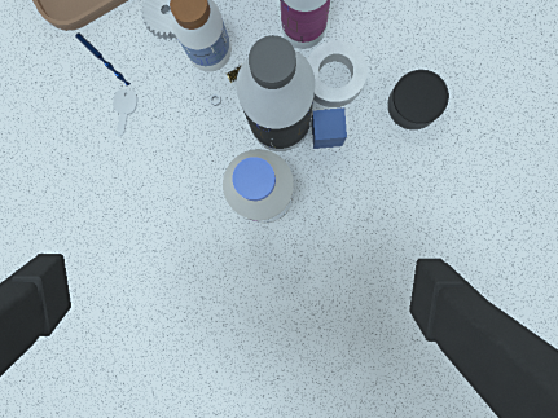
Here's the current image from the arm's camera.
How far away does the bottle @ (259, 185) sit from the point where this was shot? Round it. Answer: About 13 inches.
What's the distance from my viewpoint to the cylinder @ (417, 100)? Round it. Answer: About 16 inches.
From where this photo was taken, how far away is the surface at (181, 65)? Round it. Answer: About 18 inches.
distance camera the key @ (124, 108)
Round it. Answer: About 18 inches.
